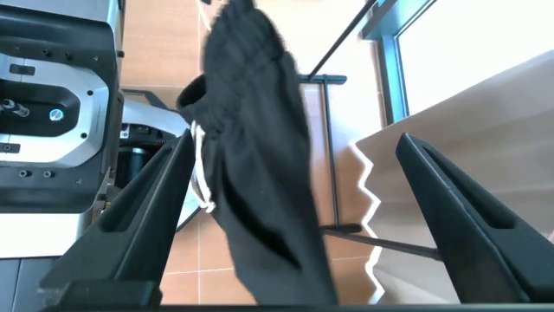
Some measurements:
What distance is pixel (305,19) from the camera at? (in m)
roughly 1.483 m
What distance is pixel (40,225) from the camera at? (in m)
roughly 0.312 m
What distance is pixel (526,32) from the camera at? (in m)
roughly 0.844 m
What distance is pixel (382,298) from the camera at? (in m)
roughly 1.271 m
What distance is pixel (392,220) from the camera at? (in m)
roughly 1.212 m
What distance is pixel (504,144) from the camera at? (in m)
roughly 0.729 m
